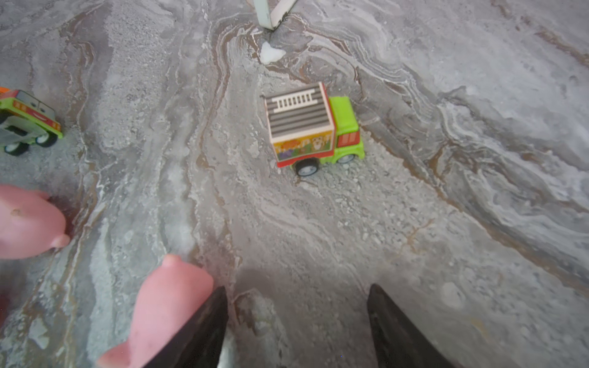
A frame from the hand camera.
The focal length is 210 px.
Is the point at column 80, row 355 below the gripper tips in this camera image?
Yes
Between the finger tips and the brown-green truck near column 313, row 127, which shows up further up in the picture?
The brown-green truck near column 313, row 127
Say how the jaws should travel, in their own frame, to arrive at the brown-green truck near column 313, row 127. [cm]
0.8cm right / 6.7cm up / 2.8cm forward
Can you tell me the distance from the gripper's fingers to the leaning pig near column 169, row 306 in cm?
Around 5.4cm
